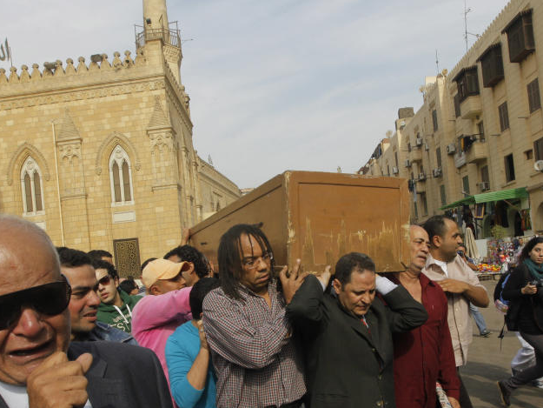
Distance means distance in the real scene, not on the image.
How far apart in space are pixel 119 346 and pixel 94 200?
20.9 metres

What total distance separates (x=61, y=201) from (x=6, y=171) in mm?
2744

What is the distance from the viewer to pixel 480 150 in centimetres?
3157

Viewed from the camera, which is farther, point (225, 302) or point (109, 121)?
point (109, 121)

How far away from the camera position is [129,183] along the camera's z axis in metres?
21.6

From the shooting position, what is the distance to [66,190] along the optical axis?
21223 mm

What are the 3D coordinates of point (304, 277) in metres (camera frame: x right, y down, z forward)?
(0.18, 0.42, 3.08)

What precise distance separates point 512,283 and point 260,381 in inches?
151

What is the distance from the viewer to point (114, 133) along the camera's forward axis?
21.4 m

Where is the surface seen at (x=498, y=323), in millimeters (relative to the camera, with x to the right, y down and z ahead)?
(4863, 2572, 12051)

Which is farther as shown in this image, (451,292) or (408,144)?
(408,144)

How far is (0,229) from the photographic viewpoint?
1.33 meters

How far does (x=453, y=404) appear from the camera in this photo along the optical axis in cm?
373

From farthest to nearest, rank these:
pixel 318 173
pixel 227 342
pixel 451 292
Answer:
pixel 451 292, pixel 318 173, pixel 227 342

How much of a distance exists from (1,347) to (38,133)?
2245cm

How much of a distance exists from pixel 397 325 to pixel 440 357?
607 millimetres

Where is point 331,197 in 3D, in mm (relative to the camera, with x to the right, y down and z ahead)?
(387, -46, 3552)

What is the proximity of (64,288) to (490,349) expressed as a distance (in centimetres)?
919

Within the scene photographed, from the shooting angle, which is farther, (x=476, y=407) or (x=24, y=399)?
(x=476, y=407)

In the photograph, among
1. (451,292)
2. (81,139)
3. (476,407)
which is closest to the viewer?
(451,292)

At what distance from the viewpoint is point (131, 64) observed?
21683 millimetres

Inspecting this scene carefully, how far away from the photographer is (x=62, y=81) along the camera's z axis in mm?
21551

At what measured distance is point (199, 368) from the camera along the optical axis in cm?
296
